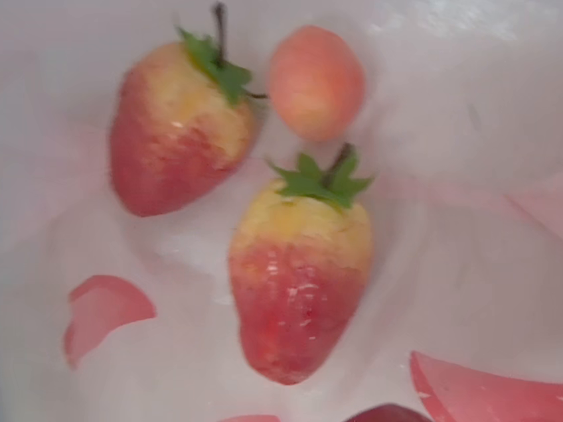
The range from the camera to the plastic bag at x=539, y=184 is 6.6 in.
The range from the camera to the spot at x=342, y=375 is 6.9 in.
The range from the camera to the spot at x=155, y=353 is 8.0 in.
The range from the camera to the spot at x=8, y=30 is 10.3 in.
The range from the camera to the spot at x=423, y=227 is 6.9 in.
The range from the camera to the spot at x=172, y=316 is 8.0 in.
